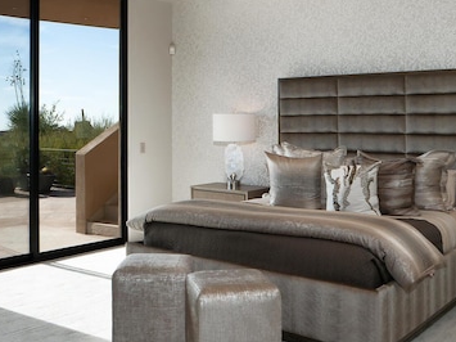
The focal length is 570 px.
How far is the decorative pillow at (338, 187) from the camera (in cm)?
407.4
